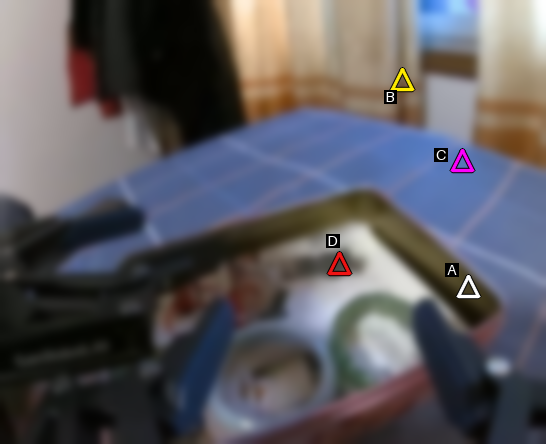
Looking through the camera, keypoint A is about 14.9 centimetres away.
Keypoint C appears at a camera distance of 33.2 centimetres.
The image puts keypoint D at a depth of 22.4 centimetres.
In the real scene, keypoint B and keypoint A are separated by 72.7 centimetres, point to point.
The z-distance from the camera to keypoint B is 71.6 centimetres.
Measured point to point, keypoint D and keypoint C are 23.3 centimetres apart.
